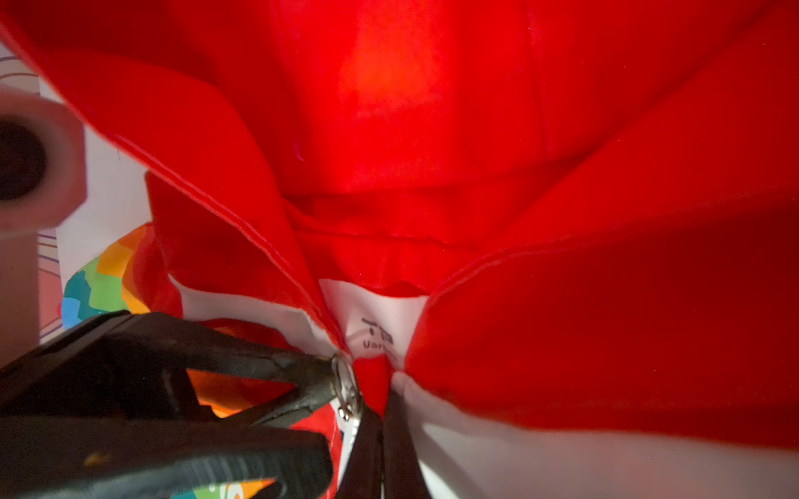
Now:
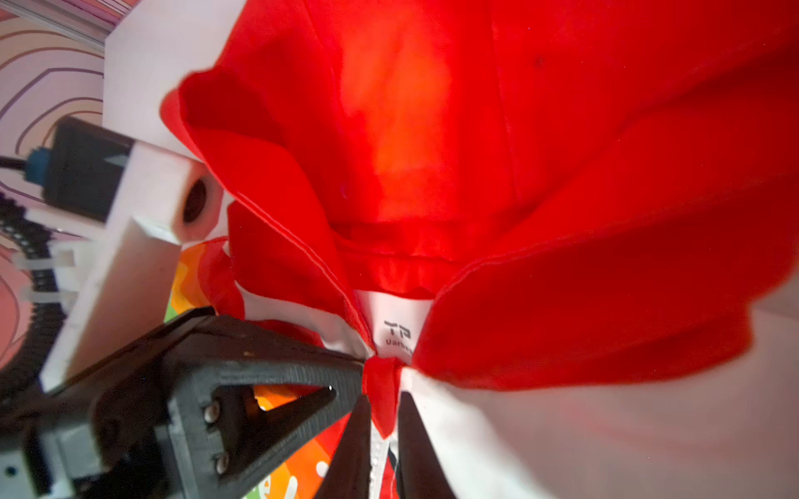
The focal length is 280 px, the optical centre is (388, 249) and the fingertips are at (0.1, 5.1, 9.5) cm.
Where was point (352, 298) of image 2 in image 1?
[315, 290]
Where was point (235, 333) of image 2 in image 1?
[160, 339]
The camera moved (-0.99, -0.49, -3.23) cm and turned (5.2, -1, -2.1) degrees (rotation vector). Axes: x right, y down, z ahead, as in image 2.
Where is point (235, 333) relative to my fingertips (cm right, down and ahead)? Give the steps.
Same point in image 1: (160, 339)
Lens distortion: small
Corrected for the turn = (160, 339) rotated by (-5.2, 1, 2.1) degrees = (157, 358)
Shift in x = 157 - 235 = -78 px
Pixels from centre = 157 - 388 = -231 px
Depth = (focal length * move right - pixels from centre * move ahead) / shift = (280 * (-0.99) - (-231) * (-3.23)) / (-78) = (-277.2 - 746.13) / (-78) = -1023.33 / (-78) = 13.1 cm
Right of the camera ≈ -7.1 cm
Down from the camera ≈ 3.7 cm
Offset = (right, down, depth) - fingertips = (-7.1, 3.7, 13.1) - (0.1, 5.1, 9.5) = (-7.2, -1.4, 3.6) cm
Would the fingertips close on that exact spot? no
